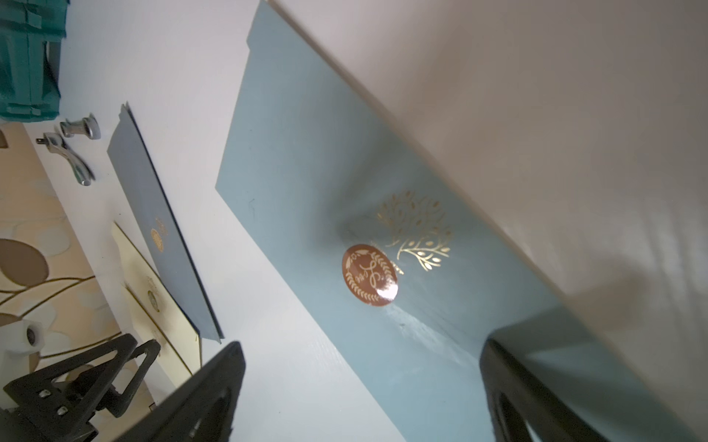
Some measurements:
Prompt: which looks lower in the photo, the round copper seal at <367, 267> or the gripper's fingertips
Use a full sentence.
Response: The gripper's fingertips are lower in the photo.

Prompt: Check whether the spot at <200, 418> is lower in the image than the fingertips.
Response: Yes.

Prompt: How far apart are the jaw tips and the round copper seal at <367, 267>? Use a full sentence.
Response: Right now, the round copper seal at <367, 267> is 0.037 metres from the gripper tips.

